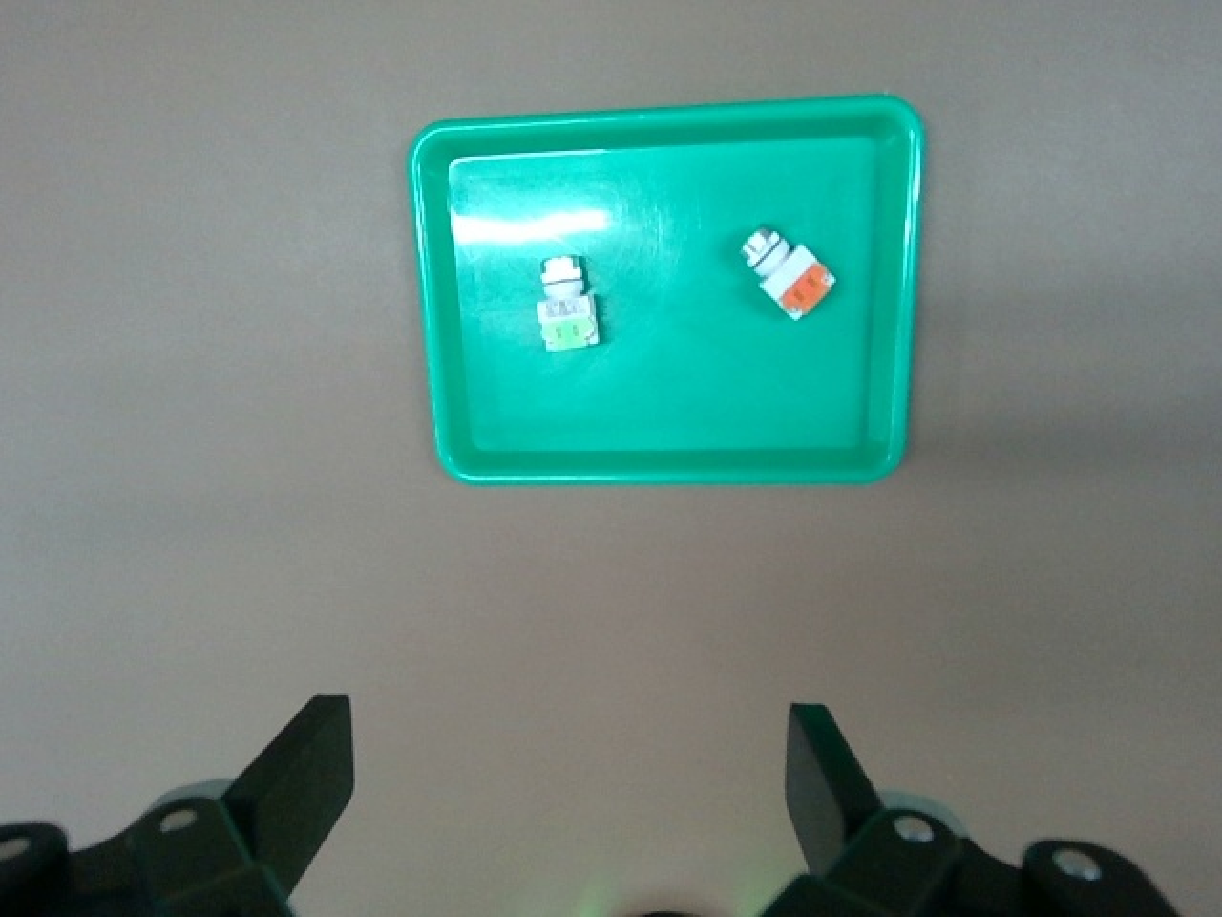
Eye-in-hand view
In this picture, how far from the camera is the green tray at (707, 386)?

54 cm.

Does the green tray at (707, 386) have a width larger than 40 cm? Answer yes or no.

No.

